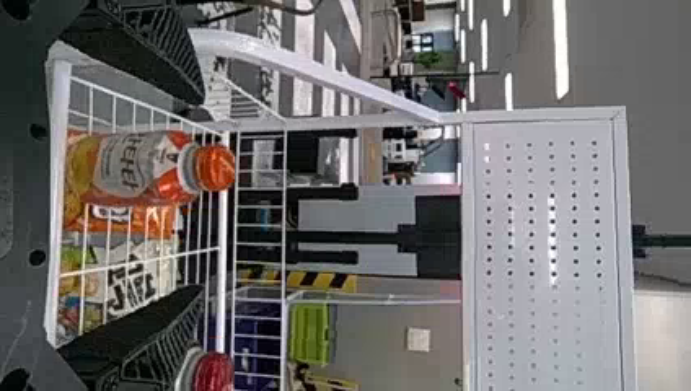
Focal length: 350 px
camera to the orange bottle at column 134, row 171 distance pls
27.2 cm.
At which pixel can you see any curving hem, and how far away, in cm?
The camera can't see the curving hem from here.
Camera distance of the point at column 155, row 196?
27.8 cm.
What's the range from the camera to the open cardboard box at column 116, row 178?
I don't see any open cardboard box in this image.
What distance is the point at column 264, row 31 from the camera at?
271.7 cm.
